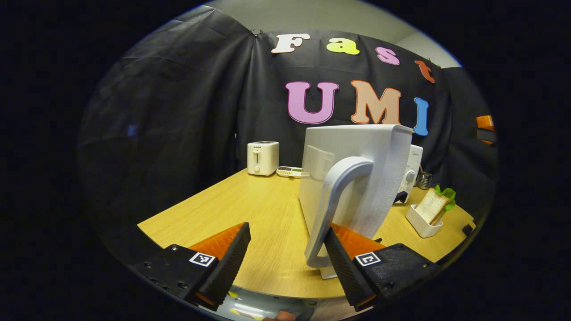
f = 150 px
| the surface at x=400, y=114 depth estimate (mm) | 588 |
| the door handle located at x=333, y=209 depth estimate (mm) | 108 |
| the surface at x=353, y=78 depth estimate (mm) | 628 |
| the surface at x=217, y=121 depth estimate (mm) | 681 |
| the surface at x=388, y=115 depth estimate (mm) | 610 |
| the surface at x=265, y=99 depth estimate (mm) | 813 |
